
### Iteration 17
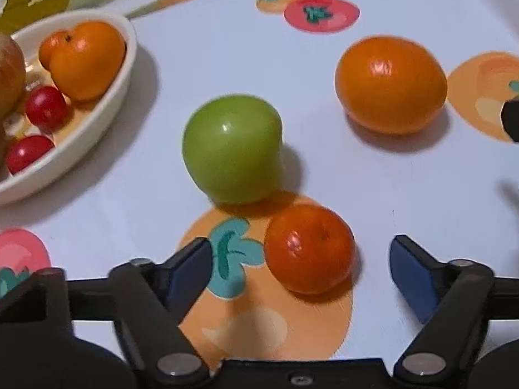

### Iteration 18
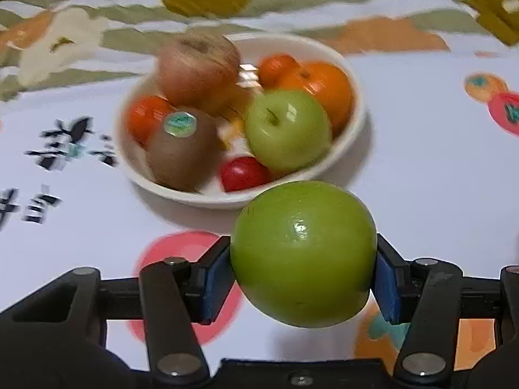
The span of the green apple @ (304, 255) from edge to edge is 5 centimeters.
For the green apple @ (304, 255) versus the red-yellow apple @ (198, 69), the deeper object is the red-yellow apple.
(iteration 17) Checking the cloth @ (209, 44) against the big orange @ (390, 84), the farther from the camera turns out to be the cloth.
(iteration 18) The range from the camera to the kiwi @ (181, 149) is 27 centimeters.
